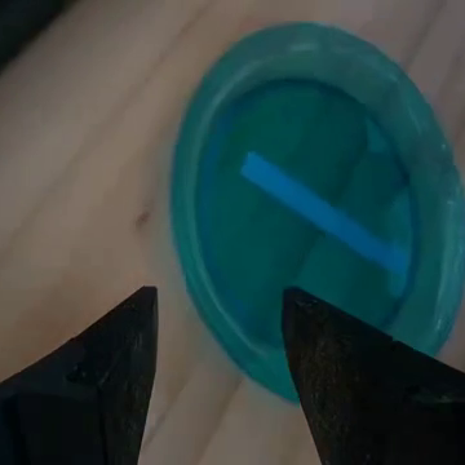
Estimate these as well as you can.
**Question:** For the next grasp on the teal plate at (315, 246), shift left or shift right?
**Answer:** right

